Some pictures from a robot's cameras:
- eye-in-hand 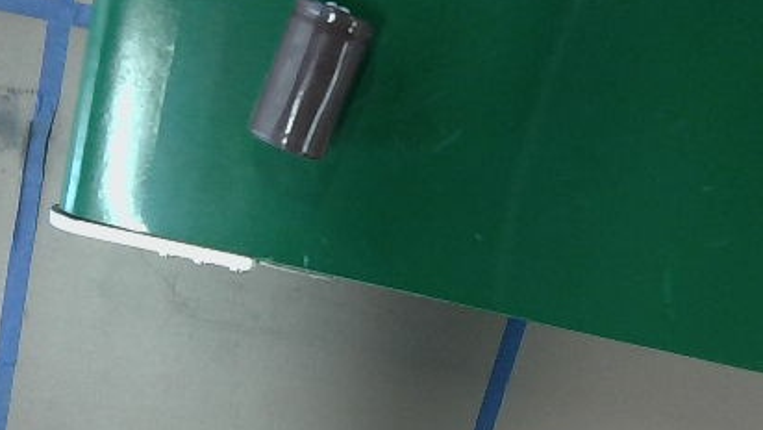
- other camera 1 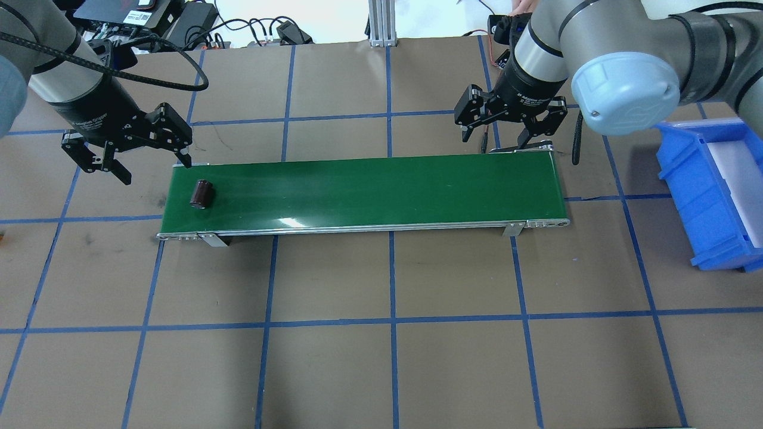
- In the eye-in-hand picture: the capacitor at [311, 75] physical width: 1.2 inches
